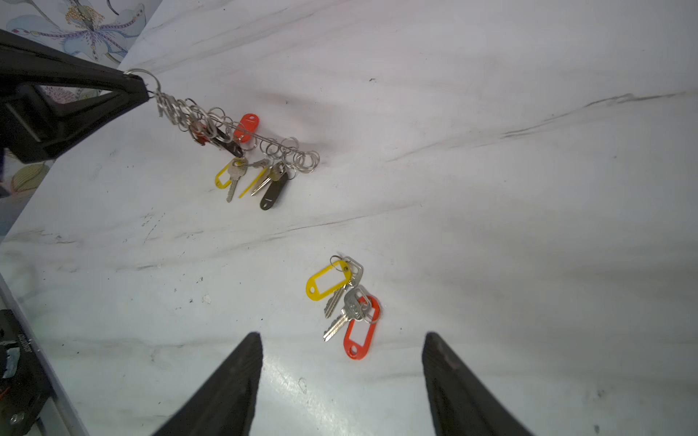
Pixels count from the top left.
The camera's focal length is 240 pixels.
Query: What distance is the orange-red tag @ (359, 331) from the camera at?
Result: Looks like 20.9cm.
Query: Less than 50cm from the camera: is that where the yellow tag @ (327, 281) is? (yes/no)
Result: Yes
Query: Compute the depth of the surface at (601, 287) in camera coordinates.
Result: Estimated at 16.8cm.
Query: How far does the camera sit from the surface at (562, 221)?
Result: That's 18.7cm.
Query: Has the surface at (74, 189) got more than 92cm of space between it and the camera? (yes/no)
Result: No
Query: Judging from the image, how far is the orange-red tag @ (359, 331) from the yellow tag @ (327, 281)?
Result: That's roughly 5.0cm.
